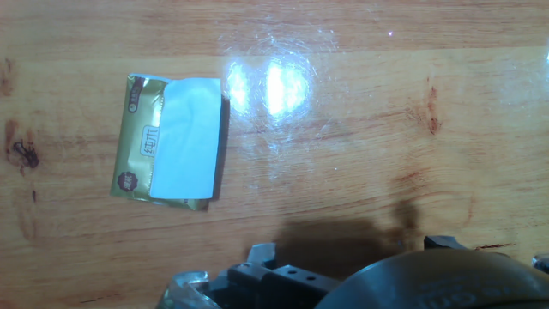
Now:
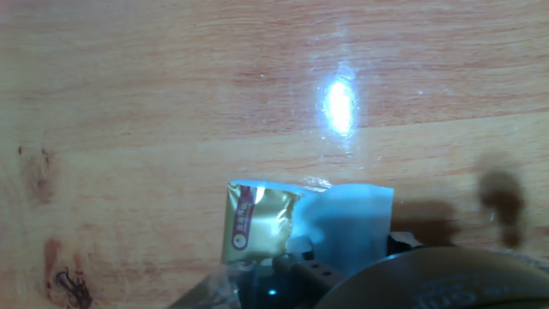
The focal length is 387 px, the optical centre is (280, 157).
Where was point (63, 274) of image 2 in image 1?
[19, 144]
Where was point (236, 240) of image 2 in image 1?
[131, 107]
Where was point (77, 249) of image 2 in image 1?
[29, 127]
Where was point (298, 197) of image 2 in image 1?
[167, 83]
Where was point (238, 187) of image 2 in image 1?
[133, 77]
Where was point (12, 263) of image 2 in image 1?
out of view
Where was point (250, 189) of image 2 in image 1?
[140, 78]
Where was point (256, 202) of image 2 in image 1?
[143, 86]
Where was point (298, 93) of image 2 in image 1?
[182, 31]
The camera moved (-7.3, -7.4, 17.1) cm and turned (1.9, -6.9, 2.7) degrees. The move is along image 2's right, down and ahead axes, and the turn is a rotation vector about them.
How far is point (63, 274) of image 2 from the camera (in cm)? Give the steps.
Same point in image 1: (19, 144)
Lens distortion: small
Without the rotation = (19, 144) rotated by (-1.9, 6.9, -2.7) degrees = (82, 168)
Parallax in y = 168 − 274 = -106 px
Pixels from centre = 168 − 157 = 11 px
Depth = (focal length × move down − pixels from centre × move ahead) ÷ parallax = (387 × (-7.4) − 11 × 17.1) ÷ (-106) = (-2863.8 − 188.1) ÷ (-106) = -3051.9 ÷ (-106) = 28.8 cm
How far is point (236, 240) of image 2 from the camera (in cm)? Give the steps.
Same point in image 1: (131, 107)
Lens distortion: small
Without the rotation = (131, 107) rotated by (-1.9, 6.9, -2.7) degrees = (181, 127)
Parallax in y = 127 − 240 = -113 px
Pixels from centre = 127 − 157 = -30 px
Depth = (focal length × move down − pixels from centre × move ahead) ÷ parallax = (387 × (-7.4) − (-30) × 17.1) ÷ (-113) = (-2863.8 − (-513)) ÷ (-113) = -2350.8 ÷ (-113) = 20.8 cm
